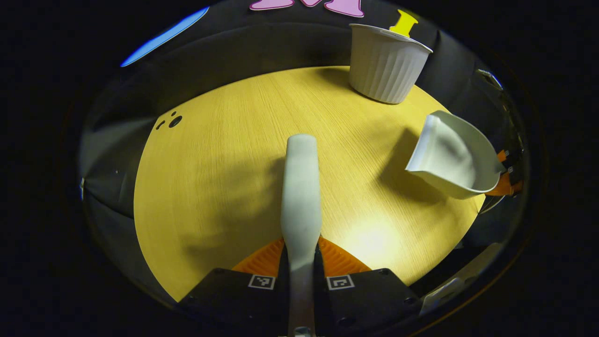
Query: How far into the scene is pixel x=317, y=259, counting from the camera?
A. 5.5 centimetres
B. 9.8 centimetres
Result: B
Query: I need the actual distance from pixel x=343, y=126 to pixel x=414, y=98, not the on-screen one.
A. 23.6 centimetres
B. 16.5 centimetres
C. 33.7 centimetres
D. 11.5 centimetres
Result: C
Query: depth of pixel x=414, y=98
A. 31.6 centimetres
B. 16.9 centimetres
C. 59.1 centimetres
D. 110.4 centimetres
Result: A
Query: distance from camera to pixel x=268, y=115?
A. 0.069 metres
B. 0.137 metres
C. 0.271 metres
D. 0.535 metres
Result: C
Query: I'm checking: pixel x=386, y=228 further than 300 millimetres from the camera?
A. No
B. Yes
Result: A
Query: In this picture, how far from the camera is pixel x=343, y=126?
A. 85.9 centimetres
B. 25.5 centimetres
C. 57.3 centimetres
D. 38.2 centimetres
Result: B
